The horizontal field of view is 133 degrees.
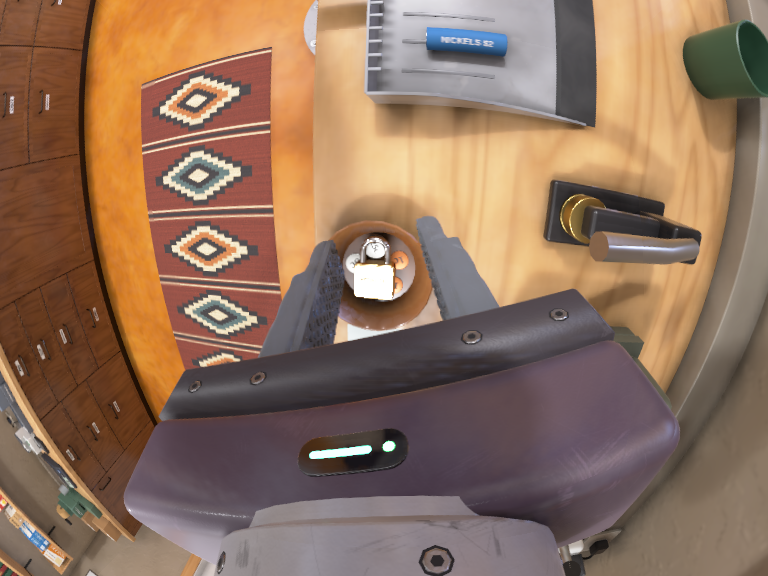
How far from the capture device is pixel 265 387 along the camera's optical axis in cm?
7.0

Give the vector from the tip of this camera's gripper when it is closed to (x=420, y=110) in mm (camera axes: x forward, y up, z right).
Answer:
(87, 140, 36)

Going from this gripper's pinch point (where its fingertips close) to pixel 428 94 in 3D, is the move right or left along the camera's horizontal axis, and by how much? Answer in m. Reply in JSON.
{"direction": "right", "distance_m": 0.037}

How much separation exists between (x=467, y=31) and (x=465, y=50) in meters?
0.018

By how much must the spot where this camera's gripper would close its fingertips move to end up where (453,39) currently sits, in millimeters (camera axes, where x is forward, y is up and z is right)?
(37, 188, 62)

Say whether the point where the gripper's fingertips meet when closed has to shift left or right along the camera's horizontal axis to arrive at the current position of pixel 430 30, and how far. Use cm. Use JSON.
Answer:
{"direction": "right", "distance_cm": 4.2}

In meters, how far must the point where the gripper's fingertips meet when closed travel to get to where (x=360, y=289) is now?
0.145

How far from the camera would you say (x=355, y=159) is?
297mm

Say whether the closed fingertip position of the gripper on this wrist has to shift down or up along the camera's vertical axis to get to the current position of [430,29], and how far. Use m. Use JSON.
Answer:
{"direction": "up", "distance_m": 0.199}

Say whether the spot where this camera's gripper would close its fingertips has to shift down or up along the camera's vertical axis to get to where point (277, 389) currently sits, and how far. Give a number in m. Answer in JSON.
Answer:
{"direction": "down", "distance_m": 0.045}

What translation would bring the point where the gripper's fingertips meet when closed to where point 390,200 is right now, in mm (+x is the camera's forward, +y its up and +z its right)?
(124, 61, 9)

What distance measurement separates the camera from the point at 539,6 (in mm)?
207

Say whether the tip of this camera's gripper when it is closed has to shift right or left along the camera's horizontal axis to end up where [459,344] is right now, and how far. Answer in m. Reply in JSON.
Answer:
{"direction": "right", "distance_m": 0.019}

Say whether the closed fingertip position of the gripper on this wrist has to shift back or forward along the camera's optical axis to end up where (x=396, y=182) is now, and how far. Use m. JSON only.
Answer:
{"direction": "forward", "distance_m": 0.117}

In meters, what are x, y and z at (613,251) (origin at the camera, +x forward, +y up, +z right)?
(0.153, 0.020, 0.128)

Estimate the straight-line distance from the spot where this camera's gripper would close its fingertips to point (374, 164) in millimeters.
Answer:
147

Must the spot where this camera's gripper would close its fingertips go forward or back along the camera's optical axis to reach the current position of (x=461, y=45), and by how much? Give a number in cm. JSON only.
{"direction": "forward", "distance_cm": 4.0}

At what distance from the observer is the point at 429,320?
35.2 cm

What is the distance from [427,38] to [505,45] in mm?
67
